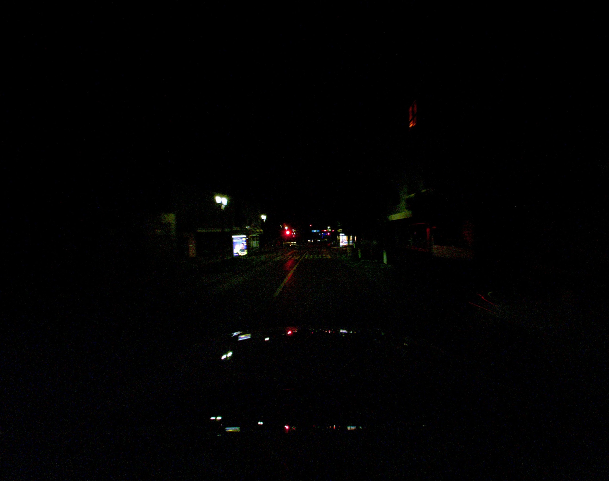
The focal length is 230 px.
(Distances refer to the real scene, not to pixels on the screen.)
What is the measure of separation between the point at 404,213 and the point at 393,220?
9.48ft

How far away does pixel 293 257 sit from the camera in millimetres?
21568

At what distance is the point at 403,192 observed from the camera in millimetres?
19607

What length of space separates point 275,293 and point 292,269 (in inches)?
202

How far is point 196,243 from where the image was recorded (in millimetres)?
26038

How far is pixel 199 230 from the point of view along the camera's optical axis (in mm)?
25638

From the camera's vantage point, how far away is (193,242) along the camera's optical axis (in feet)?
82.5

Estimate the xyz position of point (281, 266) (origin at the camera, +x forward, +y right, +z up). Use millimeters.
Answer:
(14081, -1701, -1672)

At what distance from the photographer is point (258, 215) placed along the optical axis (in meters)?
52.0

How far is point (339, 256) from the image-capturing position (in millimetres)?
18408

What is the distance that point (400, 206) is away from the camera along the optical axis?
20.6 meters

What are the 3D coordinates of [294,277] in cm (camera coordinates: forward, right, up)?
(940, -59, -158)

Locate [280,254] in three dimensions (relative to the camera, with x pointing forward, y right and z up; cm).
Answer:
(2712, -332, -184)

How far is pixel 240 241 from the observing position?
66.8 ft
